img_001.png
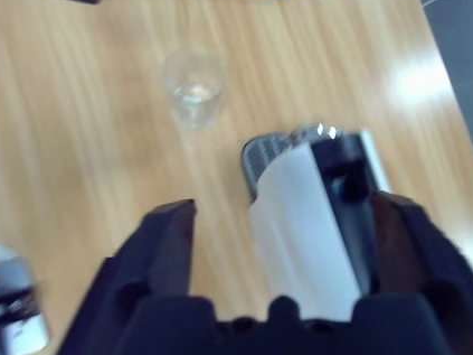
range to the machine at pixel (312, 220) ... 26.8 cm
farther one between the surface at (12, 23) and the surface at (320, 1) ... The surface at (320, 1)
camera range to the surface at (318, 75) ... 54.3 cm
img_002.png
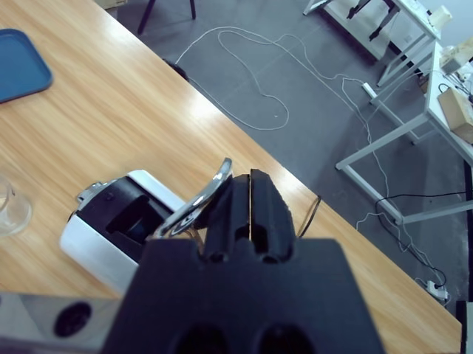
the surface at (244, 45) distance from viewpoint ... 201.0 cm
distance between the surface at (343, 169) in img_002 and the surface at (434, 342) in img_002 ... 143.4 cm
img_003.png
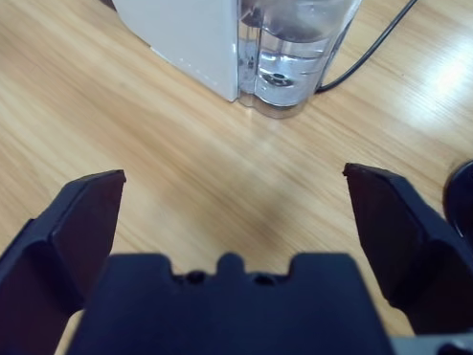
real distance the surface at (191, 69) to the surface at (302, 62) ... 13.3 cm
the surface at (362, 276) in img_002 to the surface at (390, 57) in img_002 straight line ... 421.6 cm
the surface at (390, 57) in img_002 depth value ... 343.4 cm
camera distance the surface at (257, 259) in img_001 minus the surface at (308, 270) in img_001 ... 17.8 cm
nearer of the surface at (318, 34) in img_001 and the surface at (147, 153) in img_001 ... The surface at (147, 153) in img_001
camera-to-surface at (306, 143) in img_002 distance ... 183.9 cm
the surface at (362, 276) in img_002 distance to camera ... 54.3 cm
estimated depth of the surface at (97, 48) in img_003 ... 34.5 cm
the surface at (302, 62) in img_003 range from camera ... 23.5 cm
